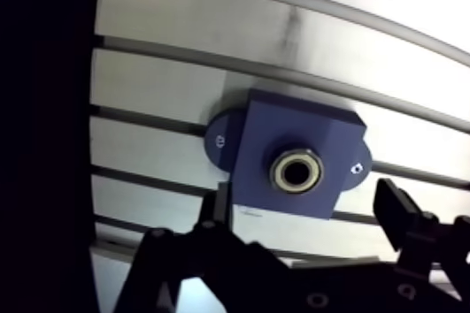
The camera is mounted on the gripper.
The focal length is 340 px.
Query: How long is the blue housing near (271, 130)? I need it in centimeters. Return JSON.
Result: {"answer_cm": 11.8}
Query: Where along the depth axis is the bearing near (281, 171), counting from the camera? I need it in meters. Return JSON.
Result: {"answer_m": 0.207}
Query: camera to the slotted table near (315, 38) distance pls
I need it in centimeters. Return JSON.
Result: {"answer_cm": 19.9}
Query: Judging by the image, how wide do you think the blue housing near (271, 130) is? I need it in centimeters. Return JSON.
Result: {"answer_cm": 7.8}
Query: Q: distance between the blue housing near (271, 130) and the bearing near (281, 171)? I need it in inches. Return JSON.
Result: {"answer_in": 1.0}
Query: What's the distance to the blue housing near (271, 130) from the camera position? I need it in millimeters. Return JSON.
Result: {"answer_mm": 202}
